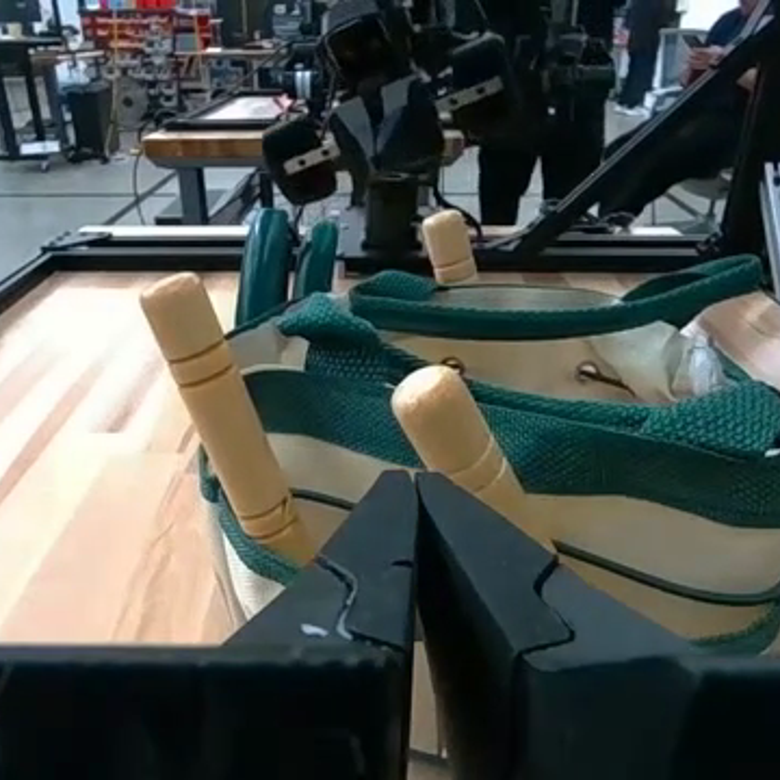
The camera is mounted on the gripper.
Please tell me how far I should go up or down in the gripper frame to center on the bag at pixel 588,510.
Down 1.2 inches
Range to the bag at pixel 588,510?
6.9 inches
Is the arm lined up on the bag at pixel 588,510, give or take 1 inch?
No
